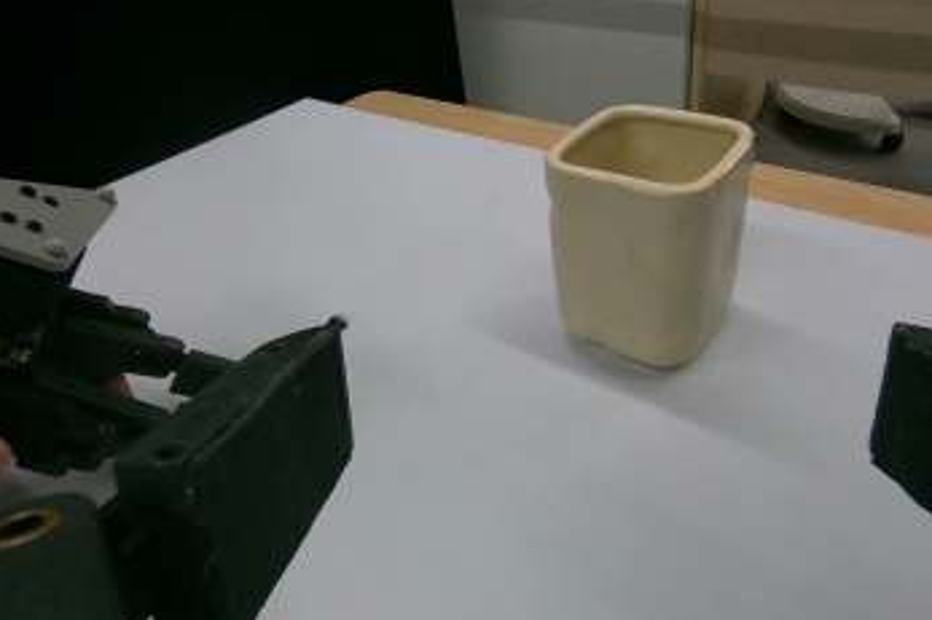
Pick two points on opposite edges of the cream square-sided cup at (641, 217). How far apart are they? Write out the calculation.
True size ≈ 12.8 cm
Opposite edges: (623, 355), (656, 107)
Size in pixels = √((656 - 623)² + (355 - 107)²) = 250 px
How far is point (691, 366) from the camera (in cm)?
30.6
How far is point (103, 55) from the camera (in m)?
1.121
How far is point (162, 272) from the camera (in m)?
0.415
